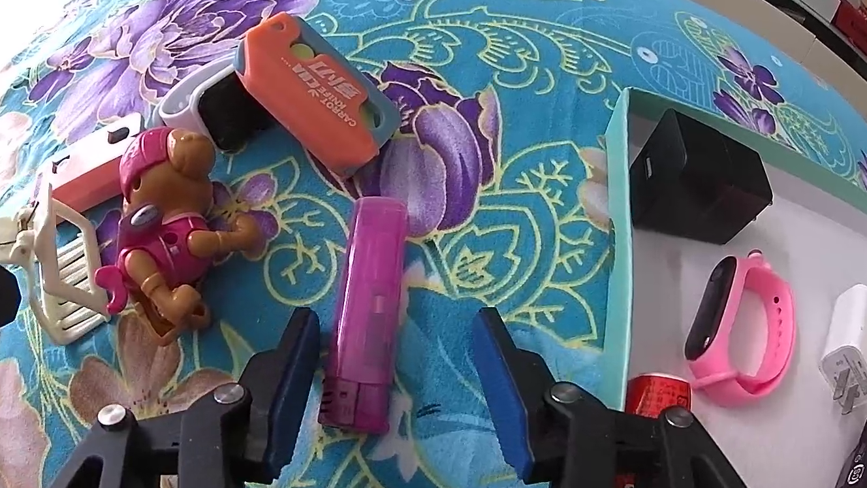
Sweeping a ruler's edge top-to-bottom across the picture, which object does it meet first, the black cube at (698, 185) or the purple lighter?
The black cube
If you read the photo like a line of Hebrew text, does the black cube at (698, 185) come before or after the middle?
Before
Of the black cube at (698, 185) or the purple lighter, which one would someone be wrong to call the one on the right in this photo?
The purple lighter
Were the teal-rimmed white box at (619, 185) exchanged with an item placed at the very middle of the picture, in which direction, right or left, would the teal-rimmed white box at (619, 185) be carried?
Left
